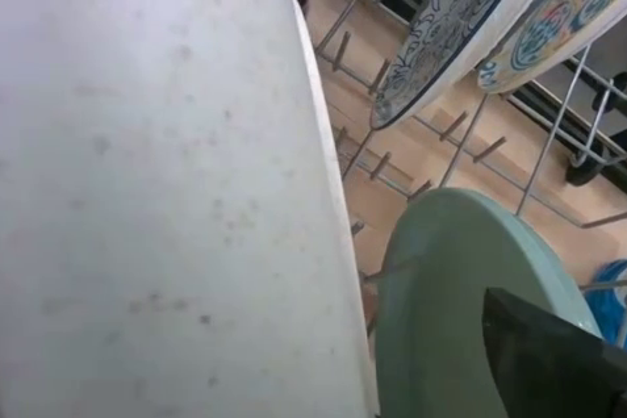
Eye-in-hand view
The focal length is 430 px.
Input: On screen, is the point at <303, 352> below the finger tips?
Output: Yes.
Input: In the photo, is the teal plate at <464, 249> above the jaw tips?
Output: Yes.
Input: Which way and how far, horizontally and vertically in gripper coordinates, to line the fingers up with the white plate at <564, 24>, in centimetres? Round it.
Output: Right 10 cm, then up 8 cm.
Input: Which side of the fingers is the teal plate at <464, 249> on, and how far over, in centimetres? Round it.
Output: Right 3 cm.
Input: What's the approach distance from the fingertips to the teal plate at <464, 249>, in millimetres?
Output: 68 mm.
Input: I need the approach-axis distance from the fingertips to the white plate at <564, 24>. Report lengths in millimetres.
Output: 173 mm.
